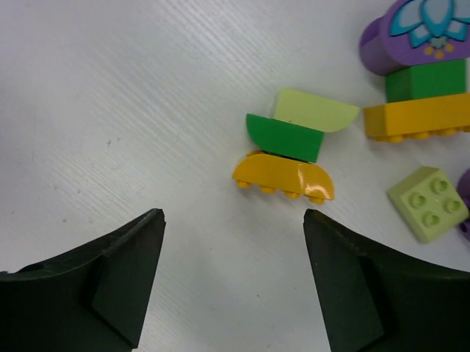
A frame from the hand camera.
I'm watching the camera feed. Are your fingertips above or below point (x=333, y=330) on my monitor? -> In the camera image, the fingertips are above point (x=333, y=330).
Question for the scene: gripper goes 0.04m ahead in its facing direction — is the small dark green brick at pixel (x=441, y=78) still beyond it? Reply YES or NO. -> YES
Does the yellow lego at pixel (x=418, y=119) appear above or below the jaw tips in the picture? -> In the picture, the yellow lego at pixel (x=418, y=119) is above the jaw tips.
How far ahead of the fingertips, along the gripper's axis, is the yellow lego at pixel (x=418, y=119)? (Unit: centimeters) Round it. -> Approx. 5cm.
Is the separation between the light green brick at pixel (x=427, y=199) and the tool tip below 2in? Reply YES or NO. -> NO
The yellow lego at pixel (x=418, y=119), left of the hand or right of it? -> Going by the photo, right.
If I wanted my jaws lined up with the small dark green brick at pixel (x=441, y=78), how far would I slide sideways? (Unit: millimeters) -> From here, 119mm right.
